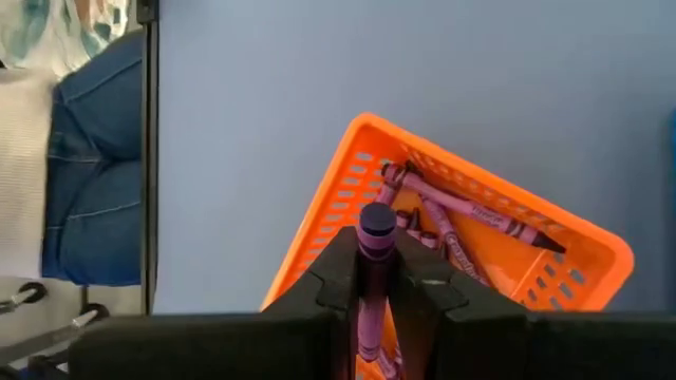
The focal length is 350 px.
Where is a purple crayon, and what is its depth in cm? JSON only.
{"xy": [395, 173], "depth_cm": 18.1}
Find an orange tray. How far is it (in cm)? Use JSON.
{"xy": [571, 281], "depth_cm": 13.1}
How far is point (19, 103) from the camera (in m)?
0.493
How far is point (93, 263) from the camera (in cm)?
50.0
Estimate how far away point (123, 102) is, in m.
0.485
